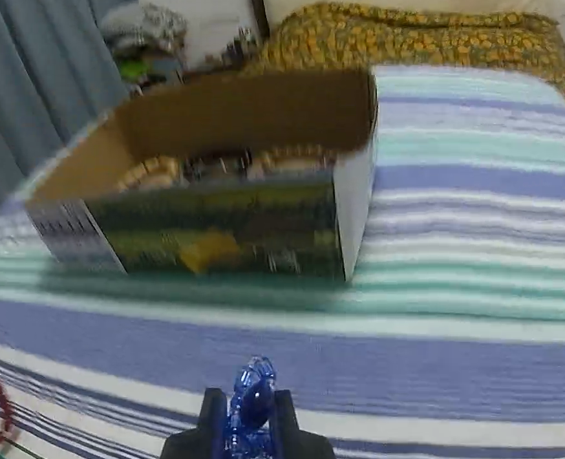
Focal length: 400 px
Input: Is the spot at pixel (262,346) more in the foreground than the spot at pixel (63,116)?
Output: Yes.
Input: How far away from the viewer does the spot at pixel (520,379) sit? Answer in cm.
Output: 18.2 centimetres.
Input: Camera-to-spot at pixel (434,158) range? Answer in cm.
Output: 37.4 centimetres.
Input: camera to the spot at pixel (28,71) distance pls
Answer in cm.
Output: 143.6 centimetres.
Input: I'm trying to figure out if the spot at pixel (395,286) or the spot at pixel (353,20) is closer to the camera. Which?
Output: The spot at pixel (395,286).
